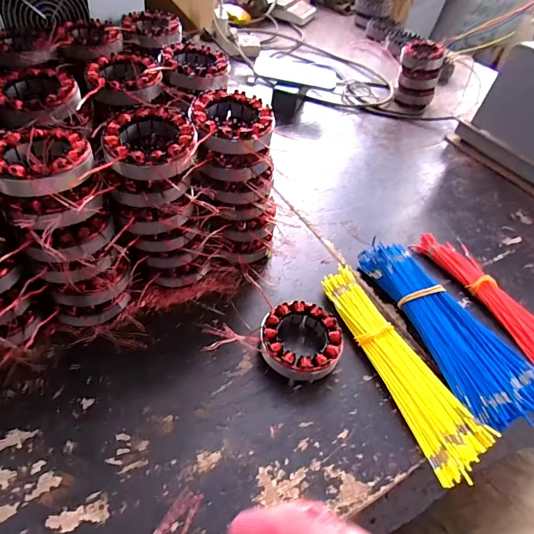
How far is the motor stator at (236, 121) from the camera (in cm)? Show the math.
Edge pixels: (189, 116), (274, 116)
True size ~ 8.9 cm
Size in pixels = 274 - 189 = 85 px
Focal length ~ 390 px
Depth = focal length * true size / size in pixels = 390 * 8.9 / 85 = 40.8 cm
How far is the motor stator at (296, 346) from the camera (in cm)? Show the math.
Edge pixels: (258, 343), (344, 343)
True size ~ 9.4 cm
Size in pixels = 344 - 258 = 86 px
Depth = focal length * true size / size in pixels = 390 * 9.4 / 86 = 42.6 cm
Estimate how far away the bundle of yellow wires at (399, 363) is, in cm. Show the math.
Edge pixels: (339, 266), (471, 483)
True size ~ 27.8 cm
Size in pixels = sqrt((471 - 339)**2 + (483 - 266)**2) = 254 px
Depth = focal length * true size / size in pixels = 390 * 27.8 / 254 = 42.7 cm
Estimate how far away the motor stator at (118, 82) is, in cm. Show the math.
Edge pixels: (84, 78), (162, 78)
True size ~ 9.2 cm
Size in pixels = 162 - 84 = 78 px
Depth = focal length * true size / size in pixels = 390 * 9.2 / 78 = 46.0 cm
